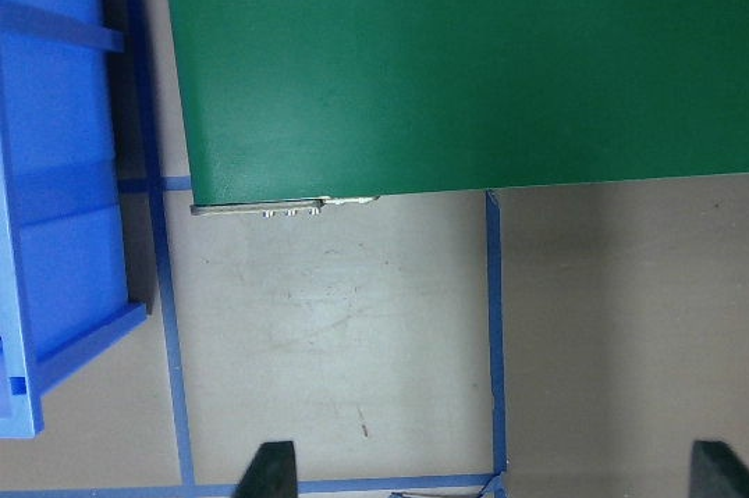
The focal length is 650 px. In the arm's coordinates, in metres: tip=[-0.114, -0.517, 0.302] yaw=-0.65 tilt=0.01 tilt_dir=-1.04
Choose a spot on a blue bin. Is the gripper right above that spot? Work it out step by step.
Blue bin: pixel (66, 309)
Going straight down, the gripper lands at: (465, 251)
Offset right in the image: about -0.243 m
Offset up in the image: about -0.015 m
Image right, in the arm's axes = (cos(yaw), sin(yaw)) = (cos(-0.65), sin(-0.65)) = (0.796, -0.605)
Image up, in the arm's axes = (-sin(yaw), cos(yaw)) = (0.605, 0.796)
Move = offset right * image right + offset up * image up = -0.243 * (0.796, -0.605) + (-0.015) * (0.605, 0.796) = (-0.203, 0.135) m
New position = tip + move = (-0.114, -0.517) + (-0.203, 0.135) = (-0.317, -0.382) m
Length of the move = sqrt((-0.203)^2 + 0.135^2) = 0.244 m
Lined up (within 0.02 m)? 0.244 >= 0.02, so no
